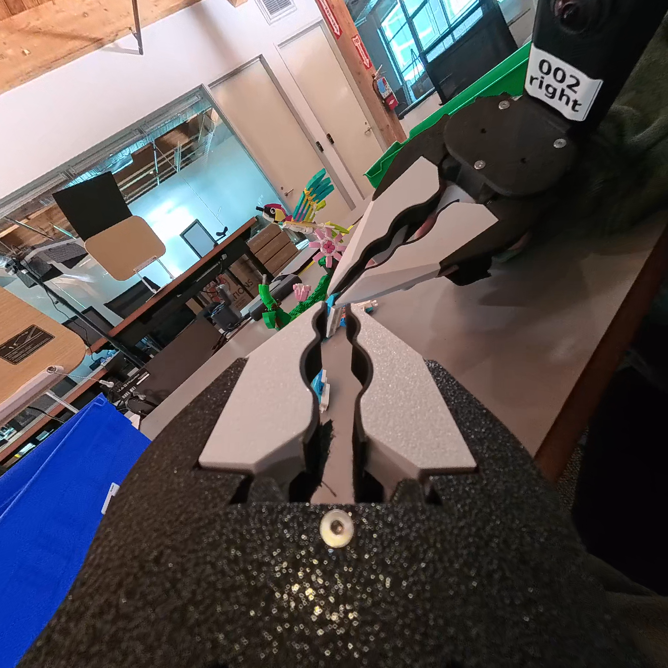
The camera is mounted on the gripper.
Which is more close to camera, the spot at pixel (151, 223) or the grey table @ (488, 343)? grey table @ (488, 343)
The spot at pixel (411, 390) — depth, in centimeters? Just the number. 8.3
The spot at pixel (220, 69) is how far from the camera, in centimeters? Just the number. 350.0
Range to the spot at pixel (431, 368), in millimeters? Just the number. 92
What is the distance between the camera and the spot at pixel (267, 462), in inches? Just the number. 2.5
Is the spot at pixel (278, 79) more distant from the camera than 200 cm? yes
